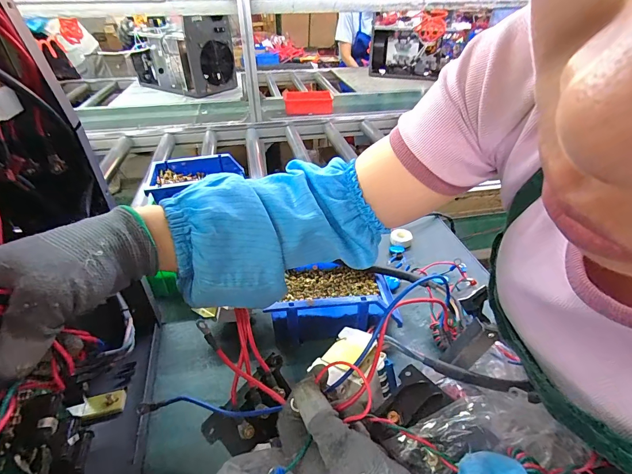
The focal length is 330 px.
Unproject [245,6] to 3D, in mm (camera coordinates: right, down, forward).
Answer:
(-243, -792, 1147)

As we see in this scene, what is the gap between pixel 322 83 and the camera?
6.683 feet

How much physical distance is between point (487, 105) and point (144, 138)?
1.243m

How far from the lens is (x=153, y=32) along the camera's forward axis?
1461 millimetres

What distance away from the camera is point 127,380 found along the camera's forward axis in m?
0.401

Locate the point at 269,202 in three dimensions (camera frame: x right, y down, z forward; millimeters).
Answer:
(-40, -30, 289)

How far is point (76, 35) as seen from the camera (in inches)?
46.56

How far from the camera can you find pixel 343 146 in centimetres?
125.4

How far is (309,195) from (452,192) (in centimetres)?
12.5

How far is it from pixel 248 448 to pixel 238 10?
4.116 feet

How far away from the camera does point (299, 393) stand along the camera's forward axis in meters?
0.286

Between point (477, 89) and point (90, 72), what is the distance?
2259 millimetres

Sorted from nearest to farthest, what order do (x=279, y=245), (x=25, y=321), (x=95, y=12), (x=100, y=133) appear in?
(x=25, y=321), (x=279, y=245), (x=95, y=12), (x=100, y=133)

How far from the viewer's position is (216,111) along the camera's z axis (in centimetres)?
138.7

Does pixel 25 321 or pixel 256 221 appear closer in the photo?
pixel 25 321

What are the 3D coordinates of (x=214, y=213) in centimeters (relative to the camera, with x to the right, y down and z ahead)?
(-7.8, -1.8, 25.8)

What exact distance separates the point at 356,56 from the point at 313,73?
52.6 centimetres

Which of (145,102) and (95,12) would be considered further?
(145,102)

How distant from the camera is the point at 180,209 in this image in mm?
264

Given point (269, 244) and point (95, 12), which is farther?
point (95, 12)

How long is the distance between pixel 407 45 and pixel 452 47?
268mm

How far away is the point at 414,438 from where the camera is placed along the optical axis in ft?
0.953

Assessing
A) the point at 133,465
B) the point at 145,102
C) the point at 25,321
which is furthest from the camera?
the point at 145,102
